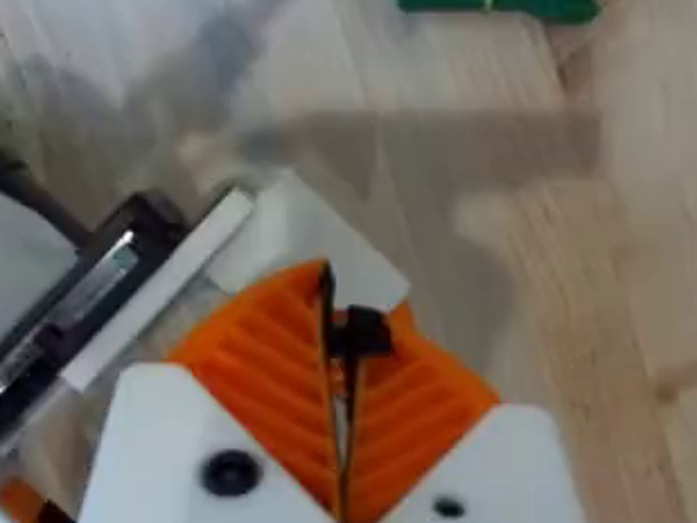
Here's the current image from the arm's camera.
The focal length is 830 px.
**From this vantage point, how far off is the point at <535, 339> (centimeters)? Reply in plain English.**
The photo places the point at <535, 339> at a depth of 42.3 centimetres.

**From this vantage point, how far off is the point at <204, 276> (centimeters)? Reply in plain English.**
The photo places the point at <204, 276> at a depth of 23.4 centimetres.

**From this vantage point, how far off is the point at <224, 424> (centimeters)? Reply in plain English.**
The photo places the point at <224, 424> at a depth of 14.9 centimetres.

**From this vantage point, how far off is the point at <224, 68> (centimeters)? Reply in plain English.**
The photo places the point at <224, 68> at a depth of 40.3 centimetres.

**From this vantage point, how far off is the point at <262, 494> (centimeters)? Reply in plain English.**
The photo places the point at <262, 494> at a depth of 13.6 centimetres.

**From this vantage point, how far off is the point at <296, 406> (centimeters)? Reply in plain English.**
The photo places the point at <296, 406> at a depth of 16.1 centimetres.

